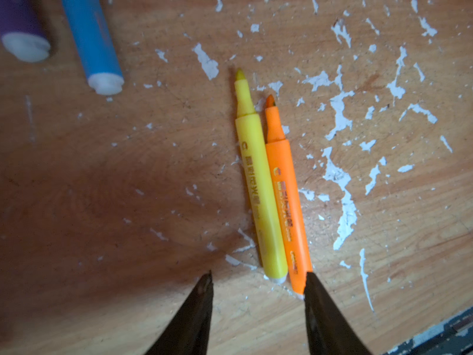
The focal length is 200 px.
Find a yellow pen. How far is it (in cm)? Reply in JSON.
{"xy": [249, 123], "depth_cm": 11.4}
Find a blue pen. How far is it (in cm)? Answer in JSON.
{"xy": [89, 28], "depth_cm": 9.3}
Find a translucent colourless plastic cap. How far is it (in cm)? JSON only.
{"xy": [107, 83], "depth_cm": 9.7}
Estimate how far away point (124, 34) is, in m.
0.11
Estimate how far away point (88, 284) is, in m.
0.11
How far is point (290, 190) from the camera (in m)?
0.12
